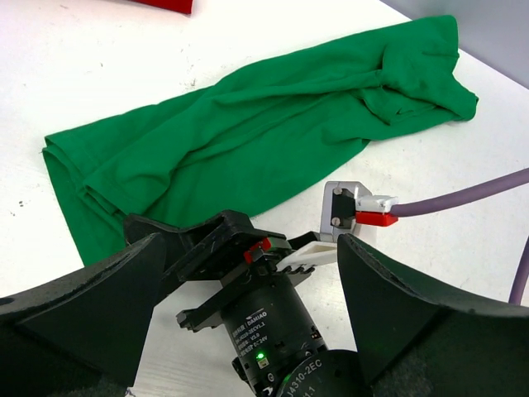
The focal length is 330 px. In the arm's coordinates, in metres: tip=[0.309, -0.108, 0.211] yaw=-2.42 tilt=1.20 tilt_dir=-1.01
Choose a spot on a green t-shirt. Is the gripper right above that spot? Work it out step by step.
Green t-shirt: pixel (240, 144)
Going straight down, the gripper lands at: (189, 269)
Error right in the image ≈ 0.046 m
Error up in the image ≈ 0.140 m
Image right, in the arm's axes = (cos(yaw), sin(yaw)) = (cos(-2.42), sin(-2.42)) = (-0.751, -0.661)
Image up, in the arm's axes = (-sin(yaw), cos(yaw)) = (0.661, -0.751)
Move = error right × image right + error up × image up = 0.046 × (-0.751, -0.661) + 0.140 × (0.661, -0.751) = (0.058, -0.136) m
Goal = tip + move = (0.309, -0.108) + (0.058, -0.136) = (0.367, -0.244) m
Length of the move = √(0.058² + (-0.136)²) = 0.148 m
Lined up (within 0.02 m)? 0.148 ≥ 0.02, so no
